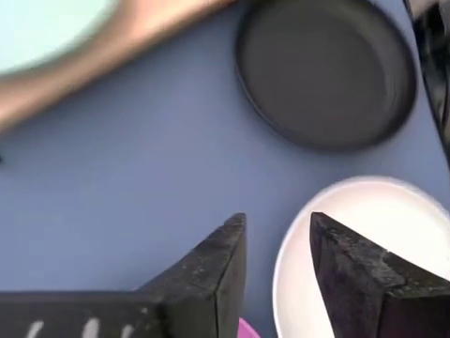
The approach-axis offset between the TCP and the black plate near (327, 74) is 24.3 centimetres.
The lateral offset of the black plate near (327, 74) from the gripper fingertips is 6.5 centimetres right.
